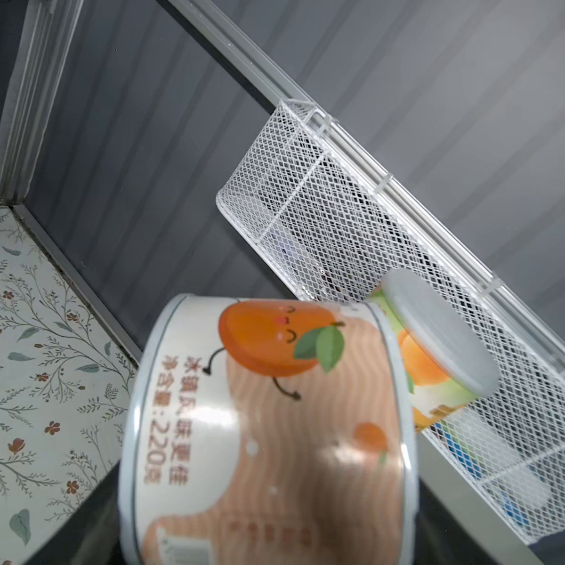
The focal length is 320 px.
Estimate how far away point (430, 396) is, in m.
0.151
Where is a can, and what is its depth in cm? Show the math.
Position in the image: (269, 469)
Endpoints: (125, 429), (412, 429)
Size in pixels = 412 − 125 = 287 px
Physical size ≈ 6.2 cm
Distance = focal length × physical size ÷ size in pixels = 320 × 6.2 ÷ 287 = 6.9 cm
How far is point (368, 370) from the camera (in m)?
0.074
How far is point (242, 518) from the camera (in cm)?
6.6
